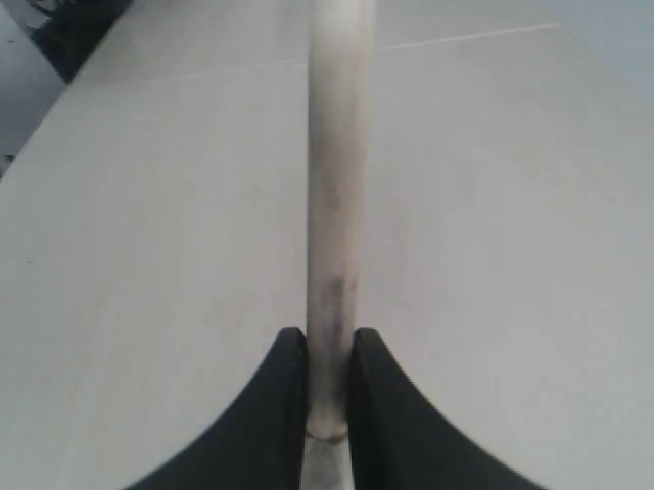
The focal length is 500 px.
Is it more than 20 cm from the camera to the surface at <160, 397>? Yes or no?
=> yes
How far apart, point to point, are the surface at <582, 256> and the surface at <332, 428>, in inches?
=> Roughly 12.8 in.
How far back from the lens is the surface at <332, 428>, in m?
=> It's roughly 0.109 m from the lens.
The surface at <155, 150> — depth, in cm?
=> That's 56.7 cm.
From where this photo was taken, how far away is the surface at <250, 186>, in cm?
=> 49.2 cm from the camera.
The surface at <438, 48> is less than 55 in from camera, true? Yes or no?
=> yes
